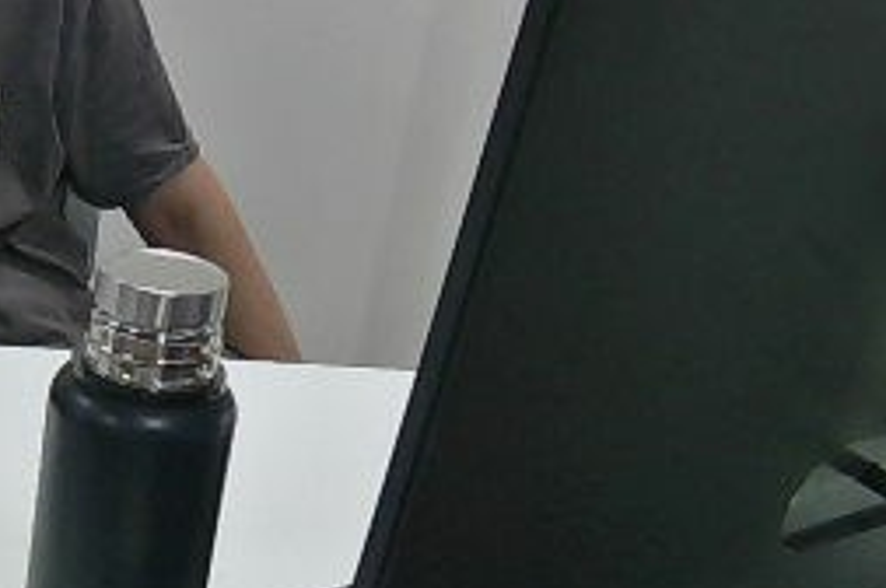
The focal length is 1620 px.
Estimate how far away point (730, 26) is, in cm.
40.3
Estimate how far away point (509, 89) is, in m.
0.384
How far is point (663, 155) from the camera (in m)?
0.414
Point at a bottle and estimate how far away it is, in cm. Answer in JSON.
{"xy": [141, 414], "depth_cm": 57.6}
